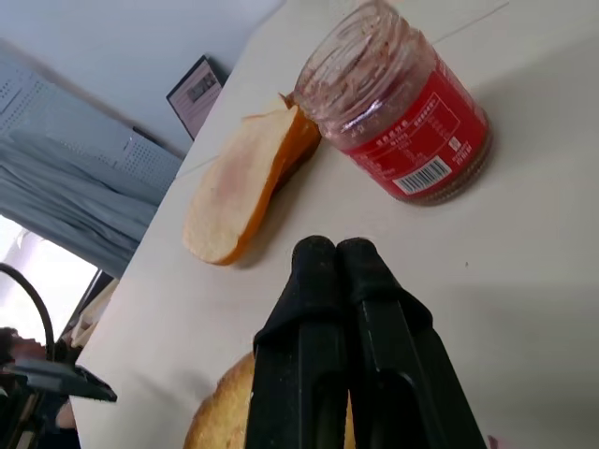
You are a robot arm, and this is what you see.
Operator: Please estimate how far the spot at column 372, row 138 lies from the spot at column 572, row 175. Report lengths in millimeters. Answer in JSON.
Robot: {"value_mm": 79}
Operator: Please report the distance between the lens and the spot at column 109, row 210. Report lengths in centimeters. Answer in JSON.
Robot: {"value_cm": 138}
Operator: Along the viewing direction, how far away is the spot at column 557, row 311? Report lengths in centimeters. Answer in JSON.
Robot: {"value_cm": 13}
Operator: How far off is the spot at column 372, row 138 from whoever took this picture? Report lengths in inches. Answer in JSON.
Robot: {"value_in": 6}
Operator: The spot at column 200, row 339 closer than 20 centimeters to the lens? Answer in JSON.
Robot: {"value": false}
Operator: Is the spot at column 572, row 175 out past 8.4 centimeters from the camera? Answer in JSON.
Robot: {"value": true}
